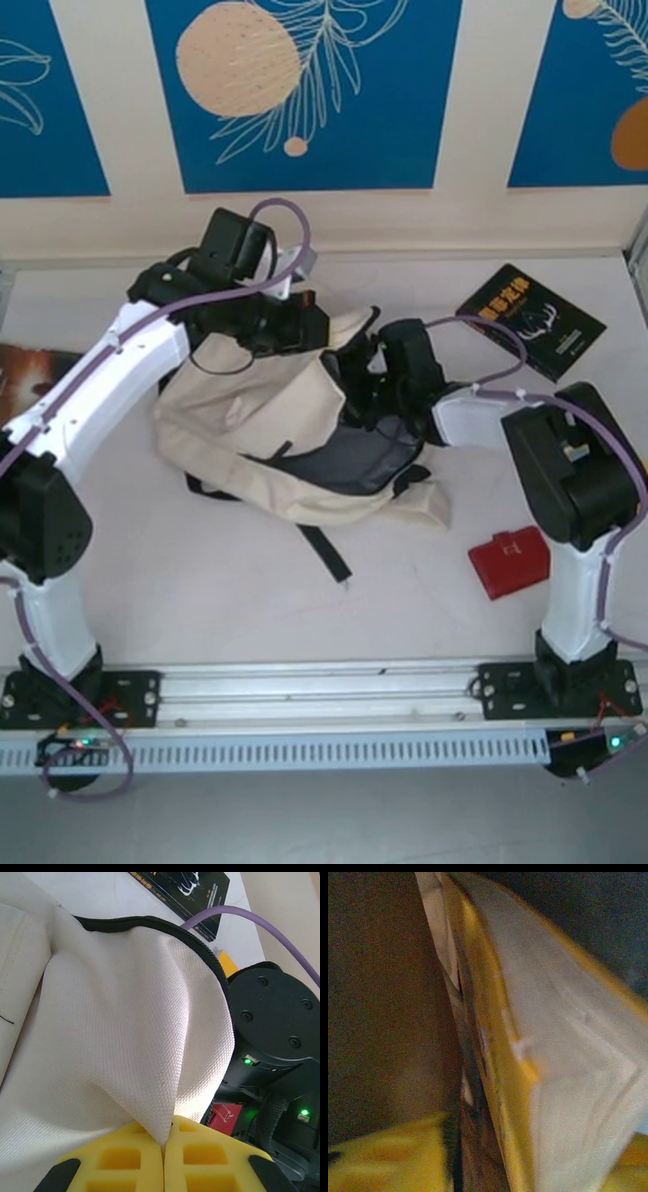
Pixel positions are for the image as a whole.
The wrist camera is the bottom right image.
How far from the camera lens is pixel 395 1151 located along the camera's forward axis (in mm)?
72

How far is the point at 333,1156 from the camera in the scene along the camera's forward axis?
0.212 feet

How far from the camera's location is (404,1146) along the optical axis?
0.232ft

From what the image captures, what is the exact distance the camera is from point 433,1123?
0.08 metres

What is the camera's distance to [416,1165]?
67mm

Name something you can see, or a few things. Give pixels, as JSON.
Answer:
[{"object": "yellow-covered book", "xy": [560, 1072]}]

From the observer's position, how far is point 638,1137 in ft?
0.23

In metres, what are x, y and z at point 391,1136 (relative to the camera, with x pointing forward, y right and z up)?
(0.075, -0.027, -0.029)

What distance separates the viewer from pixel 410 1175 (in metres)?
0.06

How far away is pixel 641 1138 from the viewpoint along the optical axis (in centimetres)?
6.9

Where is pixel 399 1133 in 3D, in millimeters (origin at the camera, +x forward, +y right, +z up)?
(76, -25, -29)
